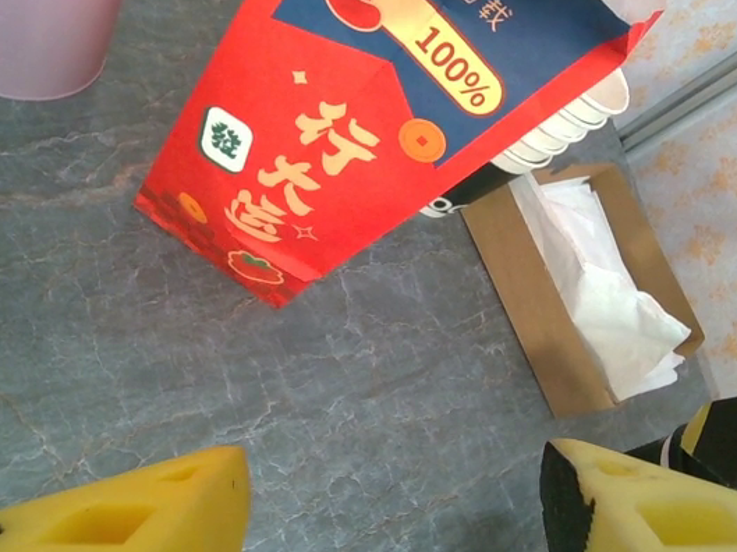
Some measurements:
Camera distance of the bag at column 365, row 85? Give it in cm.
Maybe 21.5 cm.
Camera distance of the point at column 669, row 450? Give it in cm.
Maybe 36.6 cm.
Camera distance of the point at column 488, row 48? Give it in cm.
Maybe 18.8 cm.
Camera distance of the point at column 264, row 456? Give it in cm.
Maybe 31.9 cm.
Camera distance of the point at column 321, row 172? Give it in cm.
Maybe 25.3 cm.
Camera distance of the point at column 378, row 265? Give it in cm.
Maybe 42.6 cm.
